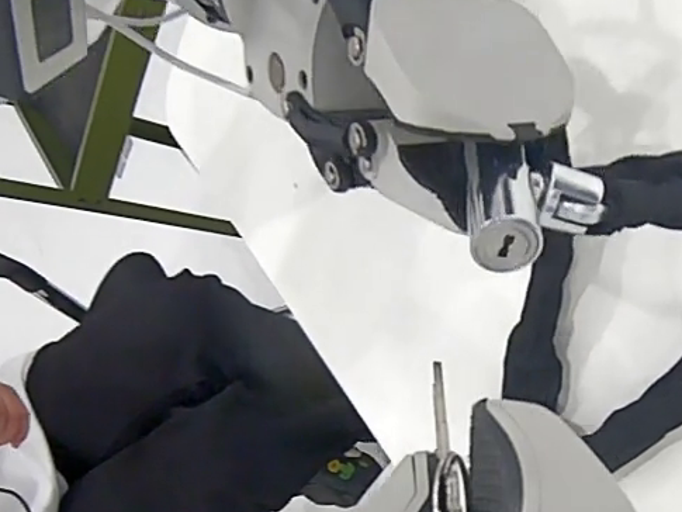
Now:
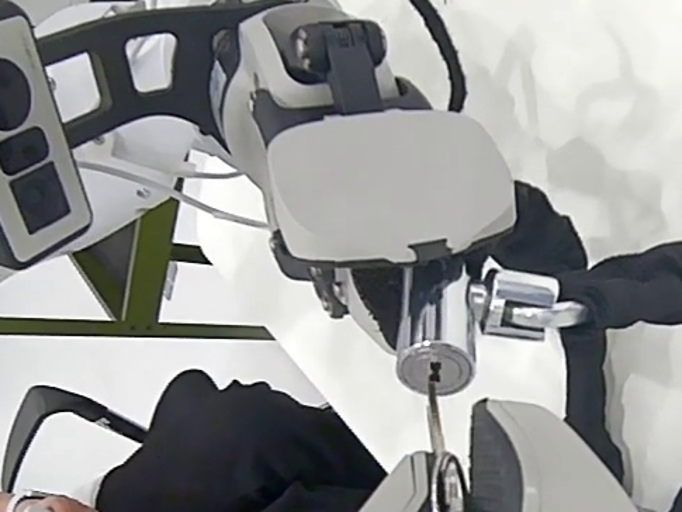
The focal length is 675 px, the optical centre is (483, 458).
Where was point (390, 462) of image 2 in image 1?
[337, 365]
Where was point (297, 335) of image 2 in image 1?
[261, 234]
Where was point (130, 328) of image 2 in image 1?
[77, 199]
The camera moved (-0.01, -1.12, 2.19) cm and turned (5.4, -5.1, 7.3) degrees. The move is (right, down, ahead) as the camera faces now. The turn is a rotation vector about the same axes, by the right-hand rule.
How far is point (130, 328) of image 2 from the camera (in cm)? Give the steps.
Match in image 1: (77, 199)
Lens distortion: too large to triangulate
Estimated depth ≈ 97.3 cm
